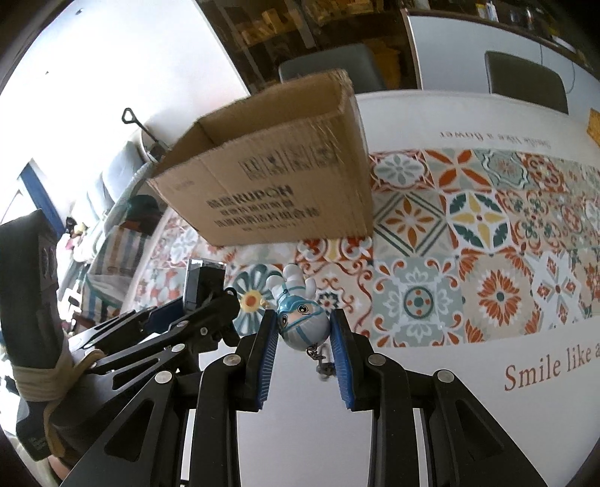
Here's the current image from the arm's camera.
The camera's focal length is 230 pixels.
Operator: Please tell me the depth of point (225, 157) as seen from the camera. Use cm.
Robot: Around 18.0 cm.
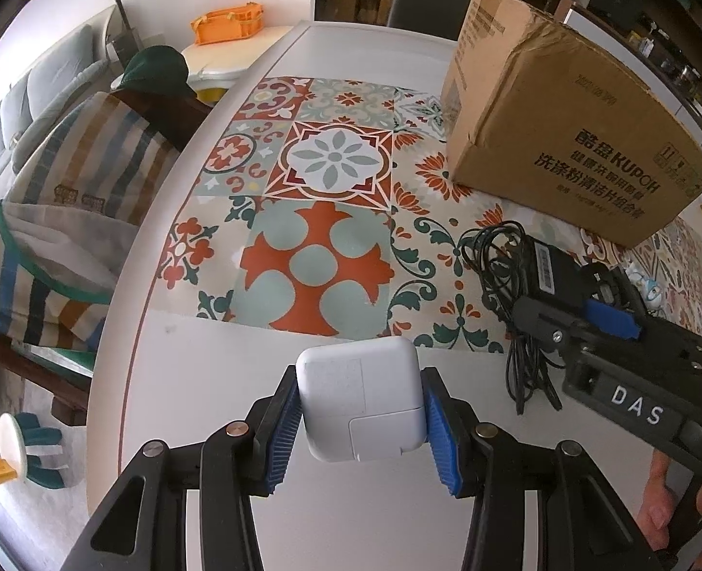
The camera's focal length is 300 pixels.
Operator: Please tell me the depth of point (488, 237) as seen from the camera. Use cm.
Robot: Around 19.4 cm.
